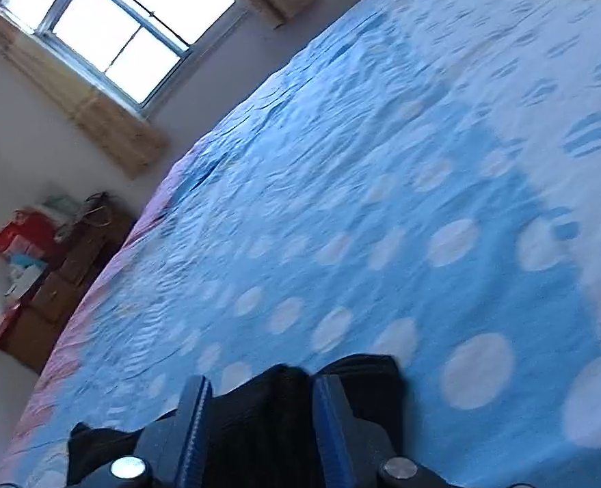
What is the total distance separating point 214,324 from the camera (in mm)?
362

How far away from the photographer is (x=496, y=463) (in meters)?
0.109

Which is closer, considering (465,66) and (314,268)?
(314,268)

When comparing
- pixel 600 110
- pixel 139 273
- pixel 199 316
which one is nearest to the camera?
pixel 600 110

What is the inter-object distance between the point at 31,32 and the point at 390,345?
114.87 inches

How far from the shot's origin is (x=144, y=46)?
2251mm

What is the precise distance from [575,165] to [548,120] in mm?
49

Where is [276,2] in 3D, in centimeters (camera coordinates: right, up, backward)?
(-9.2, 123.3, -188.6)

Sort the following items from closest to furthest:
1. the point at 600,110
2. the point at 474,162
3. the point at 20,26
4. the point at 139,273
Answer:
1. the point at 600,110
2. the point at 474,162
3. the point at 139,273
4. the point at 20,26

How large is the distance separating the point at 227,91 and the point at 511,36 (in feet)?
7.260

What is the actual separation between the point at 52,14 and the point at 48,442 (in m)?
2.657

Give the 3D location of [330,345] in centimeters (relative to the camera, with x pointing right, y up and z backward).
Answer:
(1.7, -5.6, -22.7)

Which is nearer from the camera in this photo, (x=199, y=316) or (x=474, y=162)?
(x=474, y=162)

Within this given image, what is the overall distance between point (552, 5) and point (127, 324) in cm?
66.4

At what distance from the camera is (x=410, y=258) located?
22.1cm

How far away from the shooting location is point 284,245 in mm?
363

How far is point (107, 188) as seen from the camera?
8.794 ft

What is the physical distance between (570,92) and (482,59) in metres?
0.160

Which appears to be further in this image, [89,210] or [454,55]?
[89,210]

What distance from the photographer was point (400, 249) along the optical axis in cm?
23.3

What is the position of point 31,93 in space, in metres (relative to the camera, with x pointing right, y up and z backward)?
(-1.777, 1.072, -2.295)

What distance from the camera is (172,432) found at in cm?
8.3

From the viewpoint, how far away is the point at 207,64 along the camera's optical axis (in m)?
2.232
